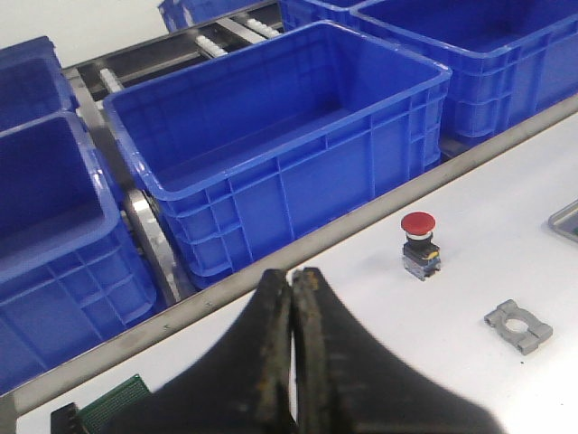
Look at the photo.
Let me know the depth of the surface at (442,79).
Approximately 58.8 centimeters.
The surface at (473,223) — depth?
Approximately 60.7 centimeters.
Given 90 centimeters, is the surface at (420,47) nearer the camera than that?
Yes.
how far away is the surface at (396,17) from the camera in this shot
Approximately 89.3 centimeters.
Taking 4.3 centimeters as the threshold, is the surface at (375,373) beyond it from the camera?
Yes.
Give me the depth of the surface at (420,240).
Approximately 51.4 centimeters.
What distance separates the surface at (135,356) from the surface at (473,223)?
Approximately 46.9 centimeters.
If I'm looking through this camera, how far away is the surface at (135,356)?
Approximately 53.9 centimeters.
